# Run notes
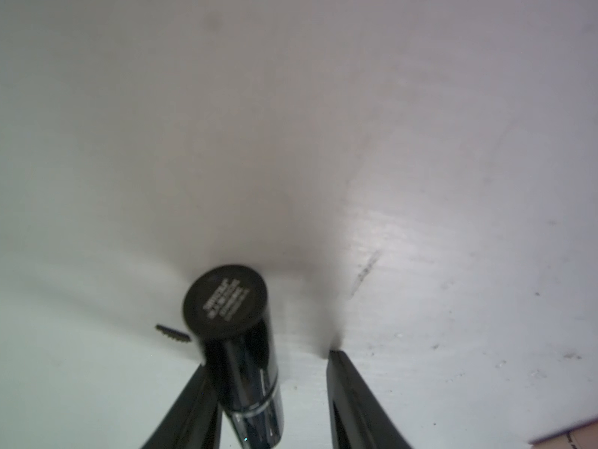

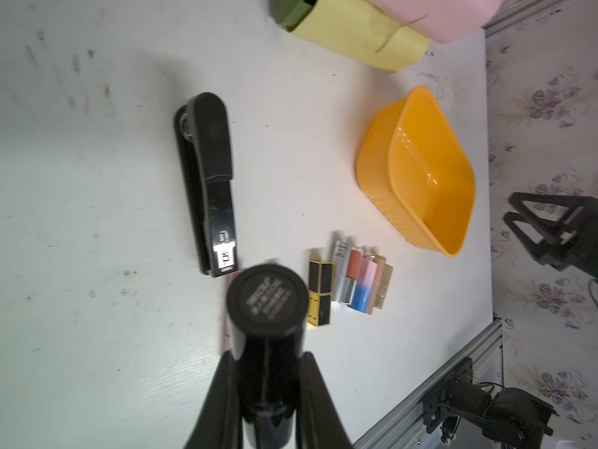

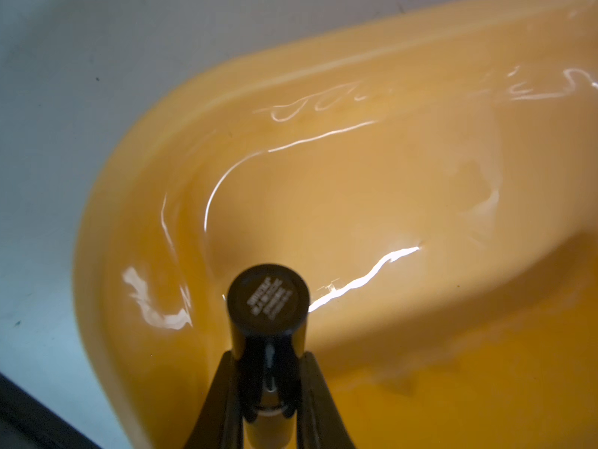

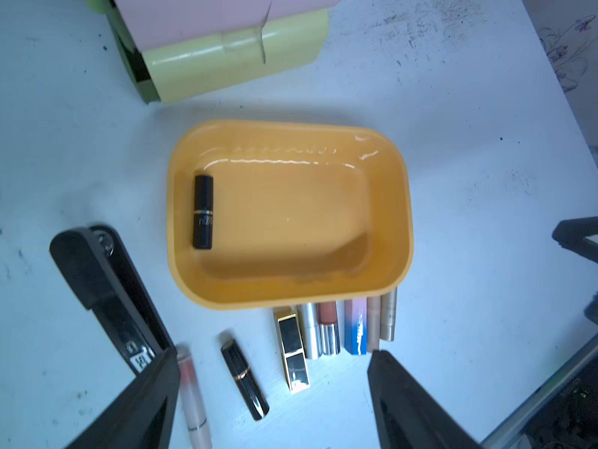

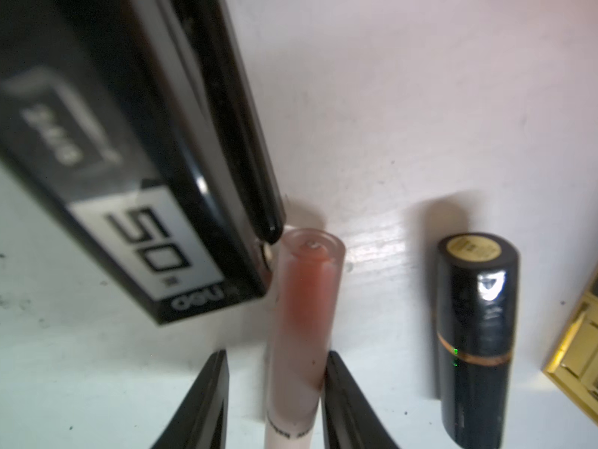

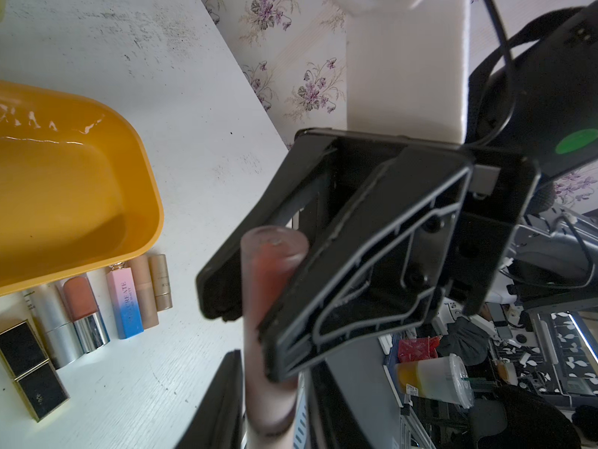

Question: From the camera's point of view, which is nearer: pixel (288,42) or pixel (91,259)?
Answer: Pixel (91,259)

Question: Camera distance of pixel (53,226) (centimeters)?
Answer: 24.3 centimetres

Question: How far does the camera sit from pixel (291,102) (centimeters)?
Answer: 69.0 centimetres

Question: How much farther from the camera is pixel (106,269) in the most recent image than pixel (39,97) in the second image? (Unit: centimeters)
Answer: 10.1 centimetres

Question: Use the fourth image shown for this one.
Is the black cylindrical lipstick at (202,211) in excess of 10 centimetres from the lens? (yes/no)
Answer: Yes

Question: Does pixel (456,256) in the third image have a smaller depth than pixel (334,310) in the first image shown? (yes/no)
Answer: No

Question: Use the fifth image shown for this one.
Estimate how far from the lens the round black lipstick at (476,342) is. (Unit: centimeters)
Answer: 7.8 centimetres

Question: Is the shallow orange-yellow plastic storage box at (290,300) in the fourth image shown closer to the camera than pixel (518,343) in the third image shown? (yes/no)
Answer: No

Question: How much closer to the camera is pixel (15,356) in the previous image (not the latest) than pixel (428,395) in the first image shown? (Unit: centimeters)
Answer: 3.6 centimetres

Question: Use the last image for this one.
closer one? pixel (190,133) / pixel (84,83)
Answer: Pixel (84,83)

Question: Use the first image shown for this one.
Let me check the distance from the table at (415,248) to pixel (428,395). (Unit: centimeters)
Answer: 9.4 centimetres

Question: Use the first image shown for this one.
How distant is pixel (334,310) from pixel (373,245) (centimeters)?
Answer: 2.5 centimetres

